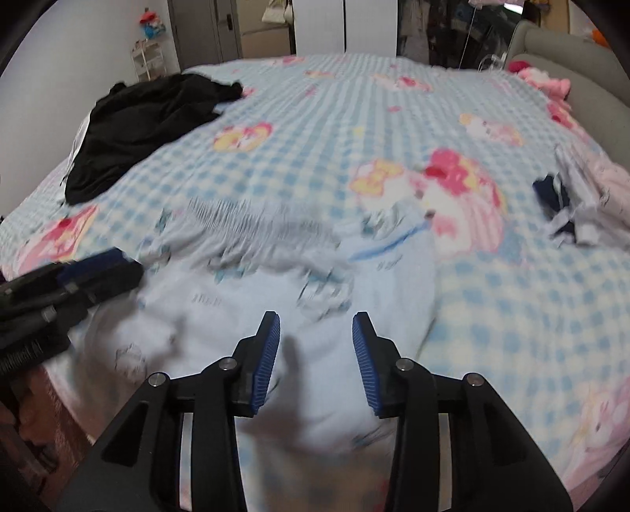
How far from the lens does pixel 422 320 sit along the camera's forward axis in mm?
130

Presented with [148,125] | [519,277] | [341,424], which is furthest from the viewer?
[148,125]

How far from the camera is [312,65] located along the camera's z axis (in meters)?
0.79

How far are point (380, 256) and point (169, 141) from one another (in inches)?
17.08

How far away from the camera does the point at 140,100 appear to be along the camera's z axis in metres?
0.32

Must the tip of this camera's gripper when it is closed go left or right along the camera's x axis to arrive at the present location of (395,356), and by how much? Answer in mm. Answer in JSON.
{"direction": "right", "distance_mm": 31}

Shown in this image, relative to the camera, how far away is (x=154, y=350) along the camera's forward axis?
5.31 inches

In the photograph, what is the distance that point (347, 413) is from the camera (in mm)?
108

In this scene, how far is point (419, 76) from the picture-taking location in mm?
641

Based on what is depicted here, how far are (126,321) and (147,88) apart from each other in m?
0.48

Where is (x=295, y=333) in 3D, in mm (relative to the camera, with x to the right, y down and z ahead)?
(-12, 49, 147)

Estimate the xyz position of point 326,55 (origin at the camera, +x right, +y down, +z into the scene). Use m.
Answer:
(0.064, -1.024, 0.915)

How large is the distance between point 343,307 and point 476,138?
1.418 feet

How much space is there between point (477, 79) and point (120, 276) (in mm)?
1061

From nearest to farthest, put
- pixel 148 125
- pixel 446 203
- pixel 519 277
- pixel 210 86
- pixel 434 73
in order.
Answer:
1. pixel 519 277
2. pixel 446 203
3. pixel 148 125
4. pixel 210 86
5. pixel 434 73

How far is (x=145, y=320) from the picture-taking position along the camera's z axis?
148mm

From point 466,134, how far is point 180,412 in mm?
527

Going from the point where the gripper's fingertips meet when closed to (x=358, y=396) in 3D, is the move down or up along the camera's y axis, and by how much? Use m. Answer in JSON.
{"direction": "down", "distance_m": 0.037}

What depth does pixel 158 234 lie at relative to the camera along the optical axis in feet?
0.60

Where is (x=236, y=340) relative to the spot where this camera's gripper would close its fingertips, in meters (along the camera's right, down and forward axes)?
(-0.050, 0.018, 0.014)

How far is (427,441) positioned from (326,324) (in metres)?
0.10

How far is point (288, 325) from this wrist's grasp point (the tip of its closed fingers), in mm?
30

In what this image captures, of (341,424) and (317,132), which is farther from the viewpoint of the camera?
(317,132)

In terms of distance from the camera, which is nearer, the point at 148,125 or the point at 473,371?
the point at 473,371

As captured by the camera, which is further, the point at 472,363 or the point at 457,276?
the point at 457,276

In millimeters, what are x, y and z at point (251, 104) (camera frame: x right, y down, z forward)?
(-148, -362, 480)

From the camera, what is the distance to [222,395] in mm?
61
